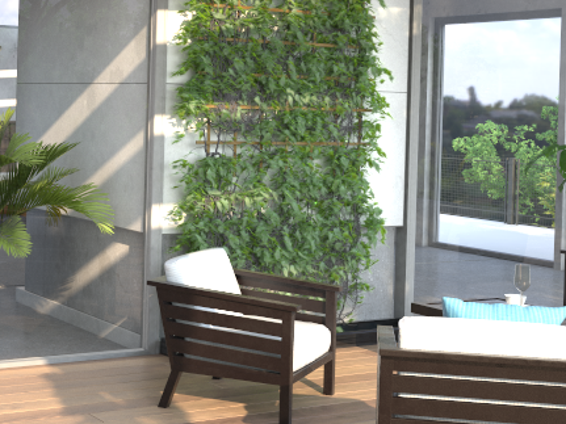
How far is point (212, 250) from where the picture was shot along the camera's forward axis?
6.45m

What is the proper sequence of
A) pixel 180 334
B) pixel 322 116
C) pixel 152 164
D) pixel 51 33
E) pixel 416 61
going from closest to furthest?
1. pixel 180 334
2. pixel 51 33
3. pixel 152 164
4. pixel 322 116
5. pixel 416 61

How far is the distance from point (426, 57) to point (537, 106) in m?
1.19

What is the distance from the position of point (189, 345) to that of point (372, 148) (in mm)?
2604

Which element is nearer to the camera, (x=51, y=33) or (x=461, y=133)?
(x=51, y=33)

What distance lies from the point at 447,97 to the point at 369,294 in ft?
5.03

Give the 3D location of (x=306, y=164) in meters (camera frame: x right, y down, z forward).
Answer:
(0.15, -0.31, 7.69)

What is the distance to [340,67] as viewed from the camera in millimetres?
7725

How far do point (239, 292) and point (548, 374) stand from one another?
92.1 inches

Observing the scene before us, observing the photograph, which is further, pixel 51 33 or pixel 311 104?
pixel 311 104

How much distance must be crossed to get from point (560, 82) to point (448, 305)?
487 cm

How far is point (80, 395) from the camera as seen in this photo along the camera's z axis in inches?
243

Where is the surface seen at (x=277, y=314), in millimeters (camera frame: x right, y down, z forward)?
(-31, 496, 5788)

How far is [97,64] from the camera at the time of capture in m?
6.91

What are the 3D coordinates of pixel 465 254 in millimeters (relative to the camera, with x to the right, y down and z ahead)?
(1320, 297, 8827)

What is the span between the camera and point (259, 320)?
582 centimetres

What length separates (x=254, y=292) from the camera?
663 centimetres

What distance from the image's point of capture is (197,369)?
595 centimetres

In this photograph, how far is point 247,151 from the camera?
7580 millimetres

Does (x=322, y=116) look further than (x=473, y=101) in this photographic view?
No

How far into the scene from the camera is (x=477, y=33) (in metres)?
8.71

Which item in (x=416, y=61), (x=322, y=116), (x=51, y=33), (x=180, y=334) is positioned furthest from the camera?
(x=416, y=61)

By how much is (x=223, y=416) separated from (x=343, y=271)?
8.14 feet
